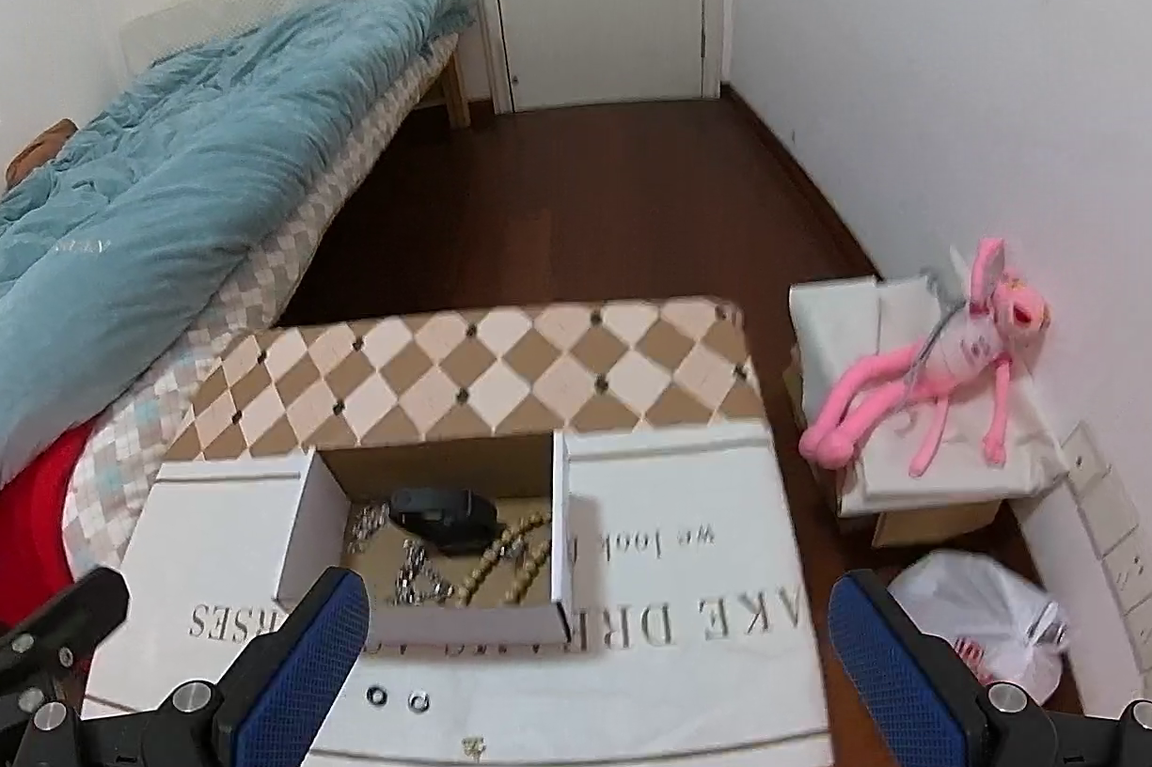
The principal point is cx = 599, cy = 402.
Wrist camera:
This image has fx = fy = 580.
Where would the pink plush toy be in the camera's coordinate system (x right, y down, z forward)? Give x, y, z in m.
=> (0.504, -0.067, 0.741)
